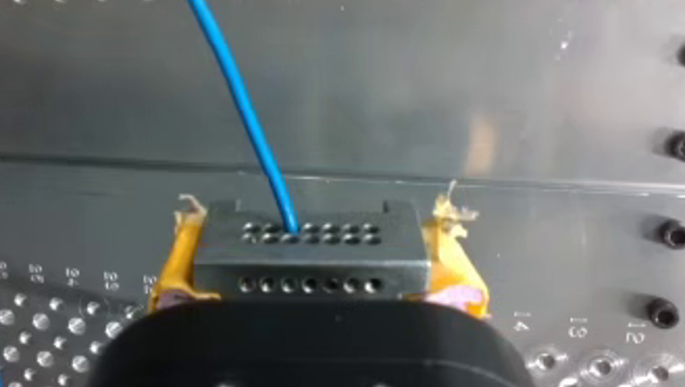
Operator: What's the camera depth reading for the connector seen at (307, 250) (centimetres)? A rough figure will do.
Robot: 11 centimetres.
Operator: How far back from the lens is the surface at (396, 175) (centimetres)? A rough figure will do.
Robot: 24 centimetres.
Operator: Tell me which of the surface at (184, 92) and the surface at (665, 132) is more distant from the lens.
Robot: The surface at (184, 92).
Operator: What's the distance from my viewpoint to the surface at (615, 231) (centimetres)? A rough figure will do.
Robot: 23 centimetres.
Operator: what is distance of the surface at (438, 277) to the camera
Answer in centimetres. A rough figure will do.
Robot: 11 centimetres.
